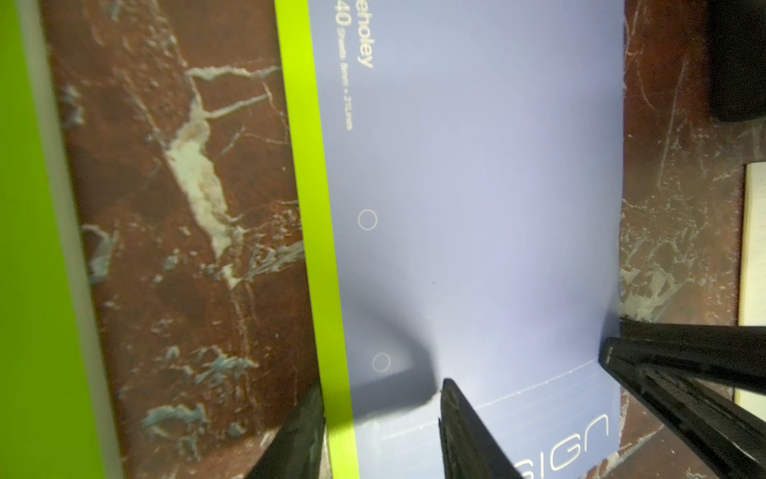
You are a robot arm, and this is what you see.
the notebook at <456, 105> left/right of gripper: Right
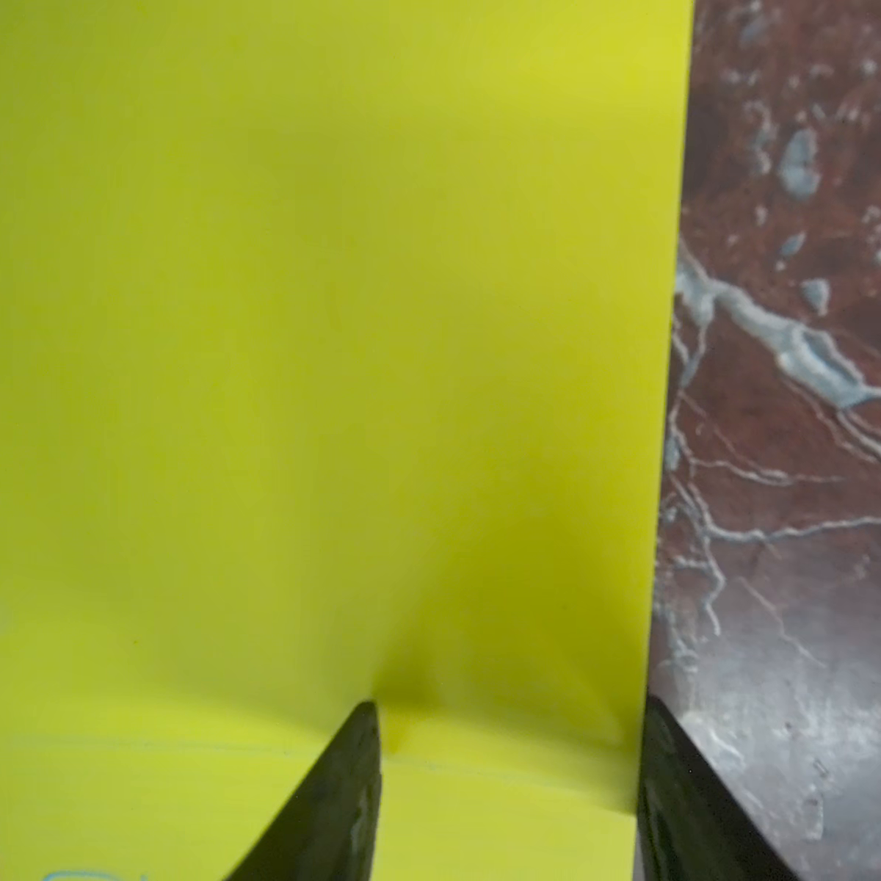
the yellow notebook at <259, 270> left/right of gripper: Left
